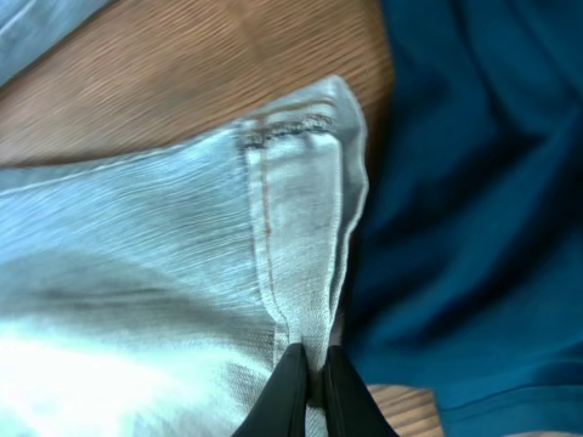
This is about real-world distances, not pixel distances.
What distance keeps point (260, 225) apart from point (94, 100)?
0.383 ft

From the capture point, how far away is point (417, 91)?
0.635ft

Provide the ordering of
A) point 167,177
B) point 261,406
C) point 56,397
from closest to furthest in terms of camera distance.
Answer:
1. point 261,406
2. point 167,177
3. point 56,397

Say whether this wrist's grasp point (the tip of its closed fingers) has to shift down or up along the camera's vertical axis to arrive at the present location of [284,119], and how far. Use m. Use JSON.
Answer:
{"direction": "up", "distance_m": 0.086}

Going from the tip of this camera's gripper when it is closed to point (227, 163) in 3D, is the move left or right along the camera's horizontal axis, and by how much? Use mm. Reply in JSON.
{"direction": "left", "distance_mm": 41}

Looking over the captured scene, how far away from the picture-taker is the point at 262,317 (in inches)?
8.86

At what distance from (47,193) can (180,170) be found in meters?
0.08

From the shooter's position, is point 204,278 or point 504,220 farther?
point 204,278

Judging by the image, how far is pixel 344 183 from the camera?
20.4cm

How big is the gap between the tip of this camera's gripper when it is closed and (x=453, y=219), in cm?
13.1

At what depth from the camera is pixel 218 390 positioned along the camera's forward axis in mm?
237

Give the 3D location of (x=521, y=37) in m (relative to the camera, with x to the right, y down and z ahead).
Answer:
(0.111, -0.088, 0.181)

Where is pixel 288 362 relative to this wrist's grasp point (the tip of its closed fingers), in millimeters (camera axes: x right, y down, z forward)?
(-8, -5, -15)

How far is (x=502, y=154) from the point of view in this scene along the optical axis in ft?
0.62

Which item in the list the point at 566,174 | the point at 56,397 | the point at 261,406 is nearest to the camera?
the point at 261,406

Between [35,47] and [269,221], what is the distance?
0.525ft

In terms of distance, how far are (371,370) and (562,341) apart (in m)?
0.10

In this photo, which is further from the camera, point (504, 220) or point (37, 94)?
point (37, 94)

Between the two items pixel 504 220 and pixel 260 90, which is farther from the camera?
pixel 260 90

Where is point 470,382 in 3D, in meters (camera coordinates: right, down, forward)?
(0.098, 0.090, 0.208)

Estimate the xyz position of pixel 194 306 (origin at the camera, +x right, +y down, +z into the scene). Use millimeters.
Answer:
(-54, 50, 229)

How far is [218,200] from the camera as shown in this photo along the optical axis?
0.717ft

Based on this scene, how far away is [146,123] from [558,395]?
0.888 ft

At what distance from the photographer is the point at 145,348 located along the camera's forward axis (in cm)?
23.7

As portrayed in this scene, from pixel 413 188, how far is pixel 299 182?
0.06 meters

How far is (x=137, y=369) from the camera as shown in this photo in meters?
0.24

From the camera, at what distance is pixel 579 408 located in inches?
7.79
